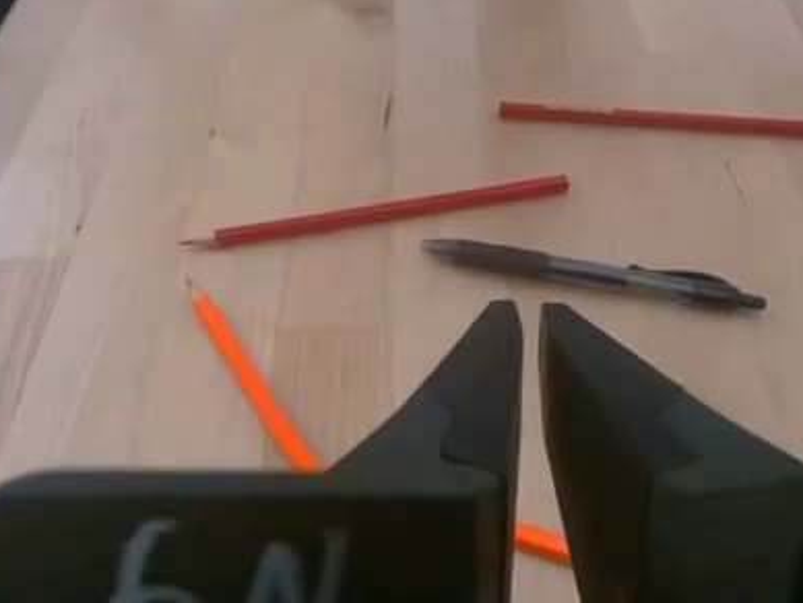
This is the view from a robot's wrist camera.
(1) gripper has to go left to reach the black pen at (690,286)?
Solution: no
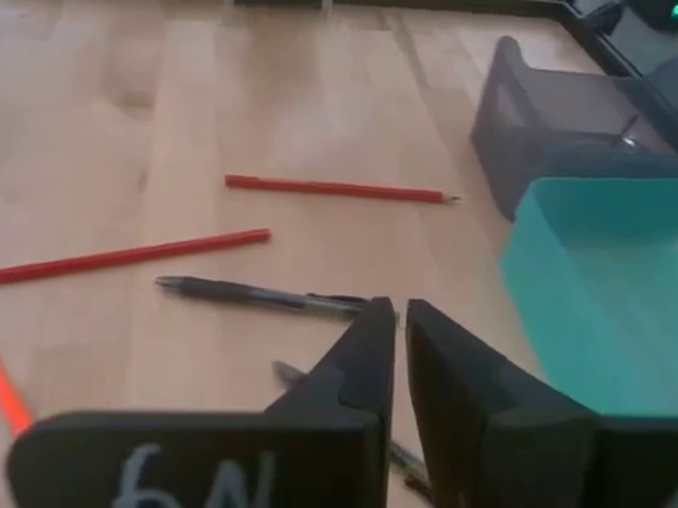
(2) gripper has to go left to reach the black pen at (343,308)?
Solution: yes
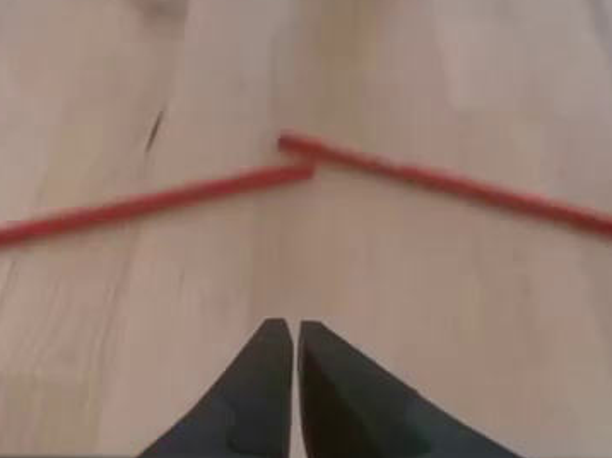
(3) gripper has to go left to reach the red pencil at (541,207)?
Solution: no
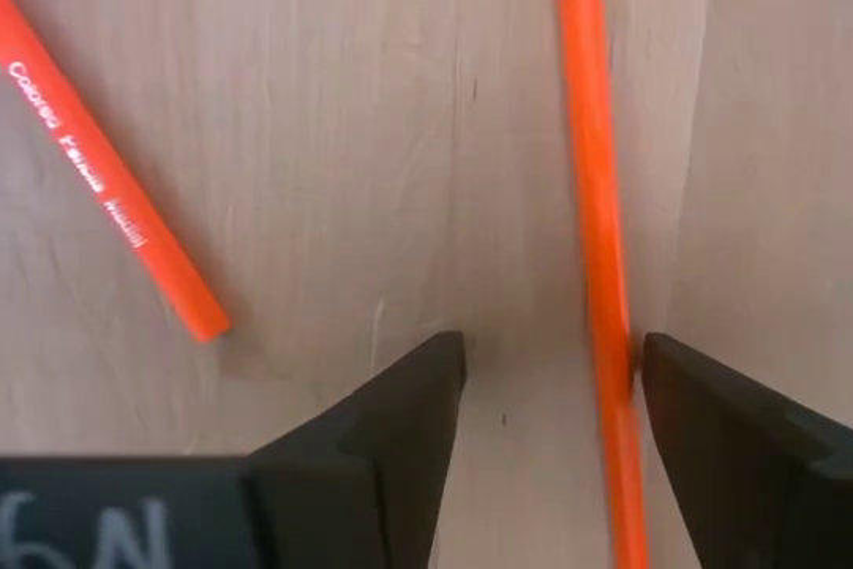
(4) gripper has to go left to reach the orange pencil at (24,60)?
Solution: yes
